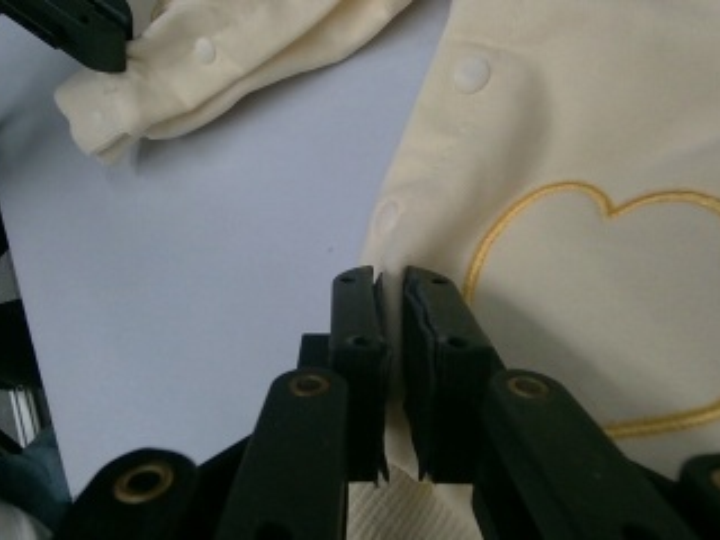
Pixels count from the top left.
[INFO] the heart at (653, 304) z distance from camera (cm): 10.5
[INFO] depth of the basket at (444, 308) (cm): Not visible.
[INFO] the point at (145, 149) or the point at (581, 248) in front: point at (581, 248)
